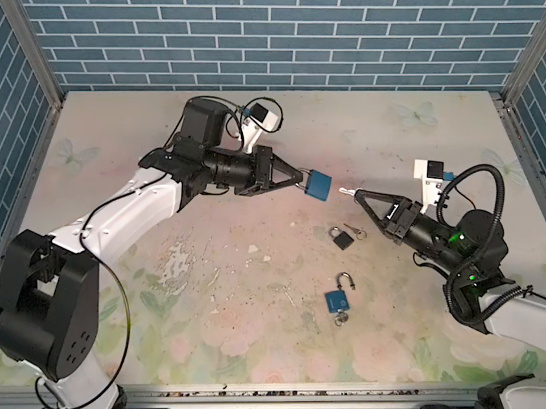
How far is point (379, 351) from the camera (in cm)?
83.8
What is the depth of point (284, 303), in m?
0.893
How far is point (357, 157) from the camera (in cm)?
111.2
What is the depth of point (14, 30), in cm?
108.0
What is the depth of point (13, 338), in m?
0.467
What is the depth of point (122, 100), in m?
1.241
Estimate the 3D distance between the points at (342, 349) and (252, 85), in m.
0.679
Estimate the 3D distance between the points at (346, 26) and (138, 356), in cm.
80.5
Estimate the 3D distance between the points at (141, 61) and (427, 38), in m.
0.699
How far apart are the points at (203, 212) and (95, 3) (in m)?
0.521
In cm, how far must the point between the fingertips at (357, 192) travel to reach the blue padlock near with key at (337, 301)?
22.8
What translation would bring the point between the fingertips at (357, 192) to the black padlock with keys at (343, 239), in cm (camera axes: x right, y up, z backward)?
0.5, -11.6, -17.9
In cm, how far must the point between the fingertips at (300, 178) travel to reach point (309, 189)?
2.4
